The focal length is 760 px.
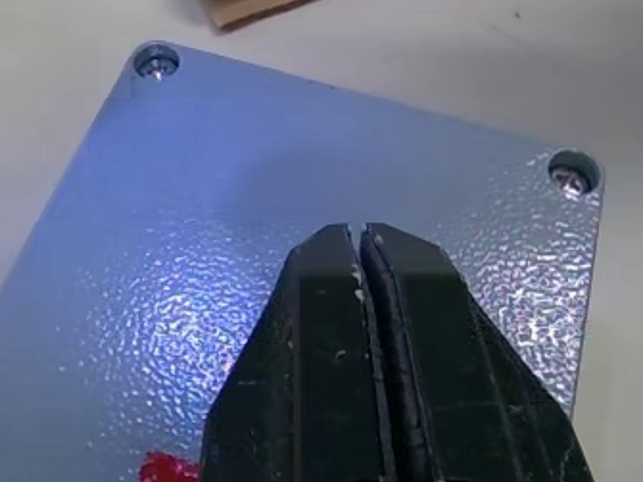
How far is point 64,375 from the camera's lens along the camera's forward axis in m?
0.10

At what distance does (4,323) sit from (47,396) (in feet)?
0.04

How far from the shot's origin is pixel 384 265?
3.41 inches

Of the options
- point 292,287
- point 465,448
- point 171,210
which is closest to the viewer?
point 465,448

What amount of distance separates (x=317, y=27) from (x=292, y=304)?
5.36 inches

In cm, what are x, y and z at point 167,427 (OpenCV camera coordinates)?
(-2.0, 2.4, 9.7)

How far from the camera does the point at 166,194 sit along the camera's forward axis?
114 mm

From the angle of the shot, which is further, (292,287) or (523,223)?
(523,223)

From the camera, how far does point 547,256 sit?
111 millimetres

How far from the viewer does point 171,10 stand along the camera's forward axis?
20.3cm

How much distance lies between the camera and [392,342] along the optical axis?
7.3 cm

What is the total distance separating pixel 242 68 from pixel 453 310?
0.07m

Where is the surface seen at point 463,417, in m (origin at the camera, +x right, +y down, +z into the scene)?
(0.012, 0.014, 0.064)

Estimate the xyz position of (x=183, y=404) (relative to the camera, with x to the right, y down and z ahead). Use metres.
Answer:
(-0.018, 0.021, 0.099)

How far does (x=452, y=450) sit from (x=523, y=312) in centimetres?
4.9

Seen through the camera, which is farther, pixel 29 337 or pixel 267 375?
pixel 29 337

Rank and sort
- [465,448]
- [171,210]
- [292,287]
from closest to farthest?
1. [465,448]
2. [292,287]
3. [171,210]

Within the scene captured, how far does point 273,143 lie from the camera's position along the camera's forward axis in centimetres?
12.0

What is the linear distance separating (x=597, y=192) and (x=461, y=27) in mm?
99

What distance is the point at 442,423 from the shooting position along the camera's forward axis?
0.207ft

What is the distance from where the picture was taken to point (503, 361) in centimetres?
7.2
